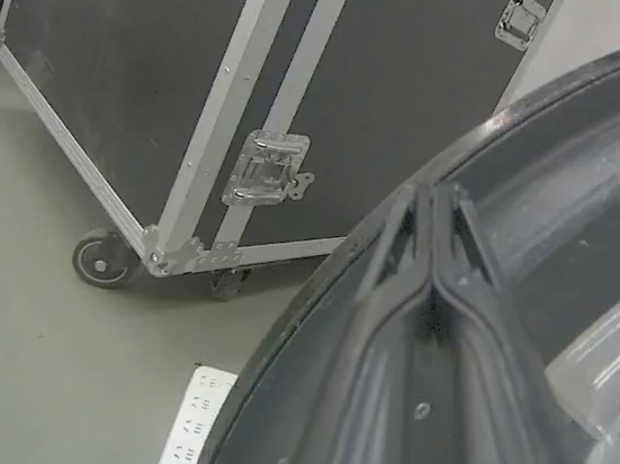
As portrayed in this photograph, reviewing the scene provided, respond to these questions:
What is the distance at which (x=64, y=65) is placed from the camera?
1183 millimetres

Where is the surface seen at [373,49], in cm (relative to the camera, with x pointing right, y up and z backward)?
(9.9, 29.9, -88.3)

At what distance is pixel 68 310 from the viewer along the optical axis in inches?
41.31

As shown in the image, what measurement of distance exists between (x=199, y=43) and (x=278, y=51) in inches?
4.91

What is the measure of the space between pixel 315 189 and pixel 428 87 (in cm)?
29.2

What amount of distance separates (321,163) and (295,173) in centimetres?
5.2

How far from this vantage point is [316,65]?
0.84 metres

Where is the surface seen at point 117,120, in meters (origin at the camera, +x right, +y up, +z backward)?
(-0.324, 0.194, -1.021)

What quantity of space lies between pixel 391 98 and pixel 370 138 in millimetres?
84

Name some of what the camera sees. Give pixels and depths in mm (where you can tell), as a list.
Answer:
- black wheeled flight case (230, 0): 781 mm
- power strip (190, 437)

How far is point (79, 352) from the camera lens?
3.178 feet

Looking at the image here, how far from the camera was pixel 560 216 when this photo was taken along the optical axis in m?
0.16

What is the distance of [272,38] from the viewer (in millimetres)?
771

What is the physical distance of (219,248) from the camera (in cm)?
95.2

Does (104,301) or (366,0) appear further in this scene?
(104,301)

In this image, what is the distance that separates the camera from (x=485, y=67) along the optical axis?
1.09 m

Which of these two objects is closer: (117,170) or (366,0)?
(366,0)
